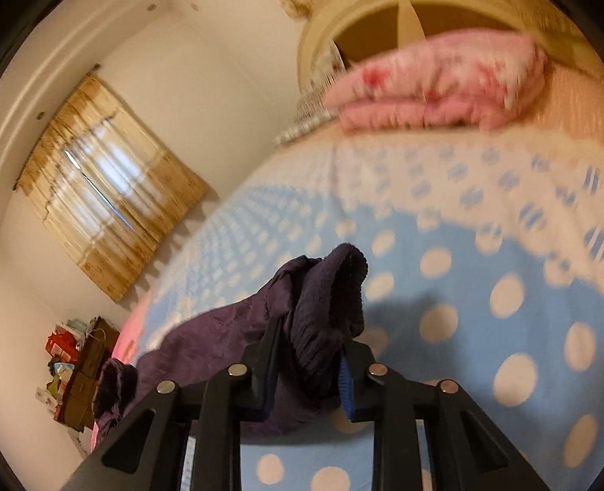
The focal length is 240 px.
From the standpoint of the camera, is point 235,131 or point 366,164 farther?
point 235,131

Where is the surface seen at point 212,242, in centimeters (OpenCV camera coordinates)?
(-32.0, -1.4, 83.6)

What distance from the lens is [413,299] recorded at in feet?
0.650

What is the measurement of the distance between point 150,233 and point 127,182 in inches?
20.34

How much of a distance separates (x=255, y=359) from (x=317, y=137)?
0.982 m

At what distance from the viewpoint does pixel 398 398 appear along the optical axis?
59 millimetres

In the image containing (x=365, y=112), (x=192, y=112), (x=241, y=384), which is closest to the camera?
(x=241, y=384)

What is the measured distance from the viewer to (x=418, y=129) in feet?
1.471

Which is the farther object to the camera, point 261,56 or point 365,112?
point 261,56

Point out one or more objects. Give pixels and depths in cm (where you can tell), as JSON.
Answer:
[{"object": "headboard", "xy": [364, 21]}, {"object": "folded pink quilt", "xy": [438, 86], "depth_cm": 34.9}, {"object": "blue polka-dot bedspread", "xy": [477, 305], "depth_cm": 15.1}]

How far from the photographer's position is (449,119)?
361 millimetres

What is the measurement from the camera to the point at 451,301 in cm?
17.1

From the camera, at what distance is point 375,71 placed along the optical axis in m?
0.451

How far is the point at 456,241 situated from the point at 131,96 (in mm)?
2560

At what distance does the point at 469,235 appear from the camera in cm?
20.3

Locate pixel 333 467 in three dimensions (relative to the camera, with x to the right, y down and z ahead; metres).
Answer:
(0.023, 0.162, 0.122)

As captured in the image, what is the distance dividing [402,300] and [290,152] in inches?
39.48

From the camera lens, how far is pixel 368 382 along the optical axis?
0.071 m
